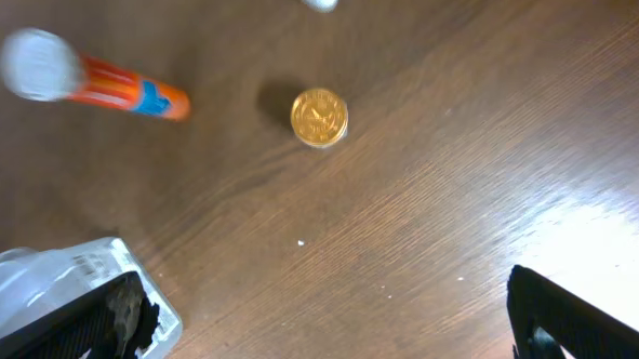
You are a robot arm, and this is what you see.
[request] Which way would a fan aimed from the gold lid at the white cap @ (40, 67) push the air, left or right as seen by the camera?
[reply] left
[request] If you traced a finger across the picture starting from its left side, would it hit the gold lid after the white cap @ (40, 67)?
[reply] yes
